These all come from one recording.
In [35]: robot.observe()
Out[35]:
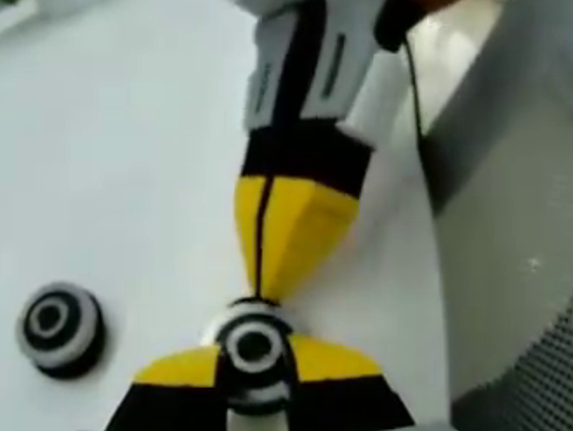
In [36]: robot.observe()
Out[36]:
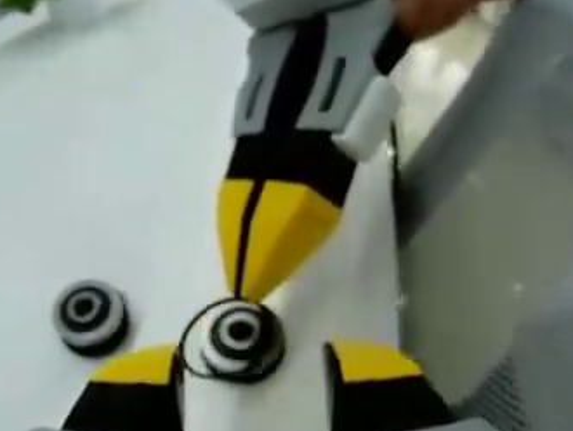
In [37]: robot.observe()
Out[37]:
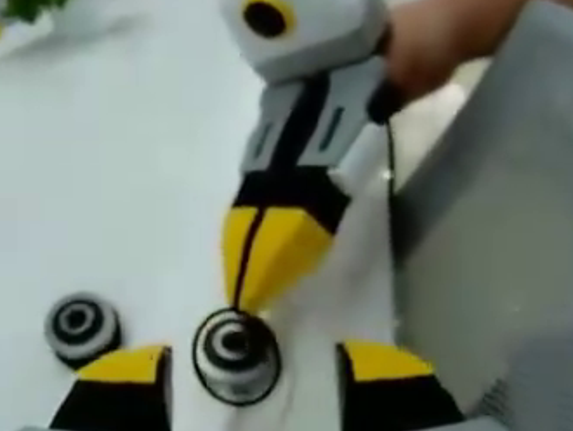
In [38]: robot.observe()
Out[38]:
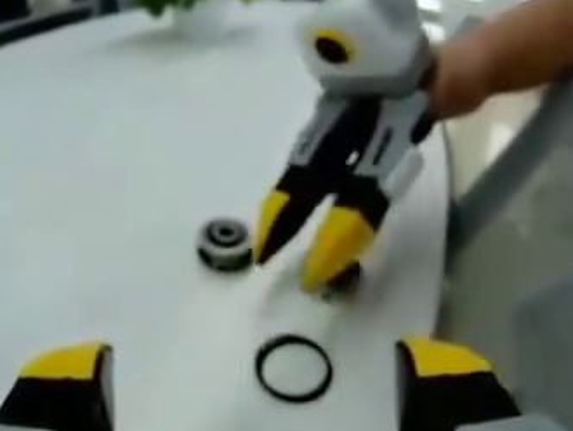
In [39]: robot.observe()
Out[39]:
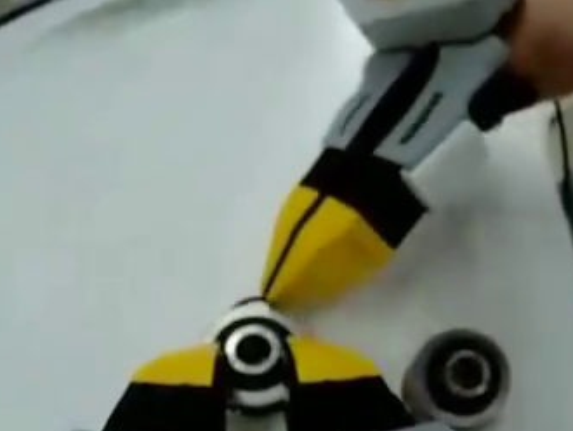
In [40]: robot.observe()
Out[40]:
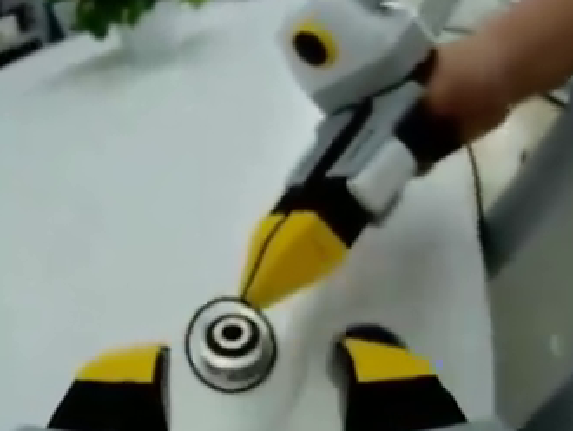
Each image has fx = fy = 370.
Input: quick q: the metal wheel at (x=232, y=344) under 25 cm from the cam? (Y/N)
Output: Y
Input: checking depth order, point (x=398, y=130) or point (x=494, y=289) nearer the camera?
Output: point (x=398, y=130)
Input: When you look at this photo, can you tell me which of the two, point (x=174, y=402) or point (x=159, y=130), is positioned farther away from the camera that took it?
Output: point (x=159, y=130)
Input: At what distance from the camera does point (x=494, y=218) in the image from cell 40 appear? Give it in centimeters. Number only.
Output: 28.8
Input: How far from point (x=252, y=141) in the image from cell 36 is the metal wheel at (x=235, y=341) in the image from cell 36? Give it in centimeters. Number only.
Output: 9.4
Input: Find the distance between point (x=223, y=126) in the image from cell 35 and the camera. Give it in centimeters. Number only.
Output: 25.4
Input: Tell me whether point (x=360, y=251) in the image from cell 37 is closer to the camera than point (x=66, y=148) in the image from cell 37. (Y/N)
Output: Y
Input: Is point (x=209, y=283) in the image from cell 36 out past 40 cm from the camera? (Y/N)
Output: N
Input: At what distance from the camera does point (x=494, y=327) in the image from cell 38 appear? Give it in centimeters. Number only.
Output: 24.2
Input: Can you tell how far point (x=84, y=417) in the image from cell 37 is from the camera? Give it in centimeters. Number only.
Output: 6.8
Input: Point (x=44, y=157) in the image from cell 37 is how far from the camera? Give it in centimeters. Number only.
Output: 30.8
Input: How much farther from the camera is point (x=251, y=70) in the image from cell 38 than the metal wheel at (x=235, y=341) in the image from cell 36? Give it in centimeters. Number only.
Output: 46.7
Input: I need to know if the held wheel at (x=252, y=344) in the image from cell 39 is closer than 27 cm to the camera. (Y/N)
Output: Y
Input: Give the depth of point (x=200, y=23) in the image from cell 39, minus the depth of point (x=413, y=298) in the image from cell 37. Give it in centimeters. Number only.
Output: 21.1
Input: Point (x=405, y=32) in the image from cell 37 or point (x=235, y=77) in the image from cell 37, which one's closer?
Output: point (x=405, y=32) in the image from cell 37
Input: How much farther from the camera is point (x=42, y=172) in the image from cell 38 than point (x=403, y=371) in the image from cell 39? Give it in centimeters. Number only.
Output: 19.4
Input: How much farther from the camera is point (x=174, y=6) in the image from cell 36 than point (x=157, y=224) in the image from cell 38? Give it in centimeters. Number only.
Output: 38.2
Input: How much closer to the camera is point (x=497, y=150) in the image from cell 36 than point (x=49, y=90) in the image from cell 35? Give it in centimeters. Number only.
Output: 10.9
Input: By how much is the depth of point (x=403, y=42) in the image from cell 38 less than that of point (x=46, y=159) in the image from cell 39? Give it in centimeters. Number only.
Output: 5.5
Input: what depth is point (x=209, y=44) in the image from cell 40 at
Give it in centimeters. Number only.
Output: 78.2
